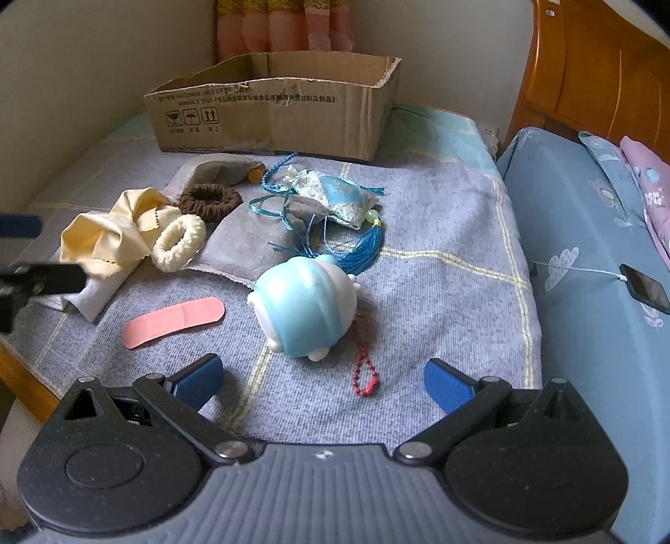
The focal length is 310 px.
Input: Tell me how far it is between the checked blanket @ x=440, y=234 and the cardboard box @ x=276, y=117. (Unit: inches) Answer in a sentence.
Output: Measured point to point, the checked blanket @ x=440, y=234 and the cardboard box @ x=276, y=117 are 7.1in apart.
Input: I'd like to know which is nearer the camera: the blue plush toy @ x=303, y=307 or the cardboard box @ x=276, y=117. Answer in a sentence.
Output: Of the blue plush toy @ x=303, y=307 and the cardboard box @ x=276, y=117, the camera is closer to the blue plush toy.
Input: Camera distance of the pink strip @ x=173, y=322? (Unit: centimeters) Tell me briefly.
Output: The pink strip @ x=173, y=322 appears at a camera distance of 16.6cm.
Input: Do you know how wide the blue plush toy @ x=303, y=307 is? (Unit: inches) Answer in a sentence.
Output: The physical width of the blue plush toy @ x=303, y=307 comes out to 1.8in.
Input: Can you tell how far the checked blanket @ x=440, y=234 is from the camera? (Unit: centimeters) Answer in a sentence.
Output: The estimated depth of the checked blanket @ x=440, y=234 from the camera is 21.2cm.
